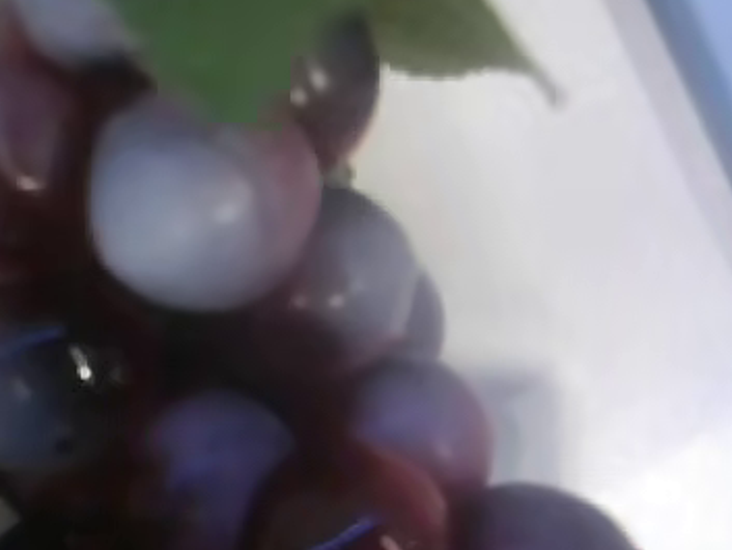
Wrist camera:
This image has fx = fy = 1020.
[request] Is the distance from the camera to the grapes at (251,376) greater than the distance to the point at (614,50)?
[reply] no
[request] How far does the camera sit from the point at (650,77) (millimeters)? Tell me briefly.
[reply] The distance between the lens and the point at (650,77) is 135 millimeters.
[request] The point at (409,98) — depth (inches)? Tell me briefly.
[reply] The camera sees the point at (409,98) at a depth of 5.2 inches.
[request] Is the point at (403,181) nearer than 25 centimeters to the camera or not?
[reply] yes
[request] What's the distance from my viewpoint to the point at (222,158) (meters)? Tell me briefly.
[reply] Measured from the camera, the point at (222,158) is 0.072 meters away.
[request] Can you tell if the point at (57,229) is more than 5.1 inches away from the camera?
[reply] no
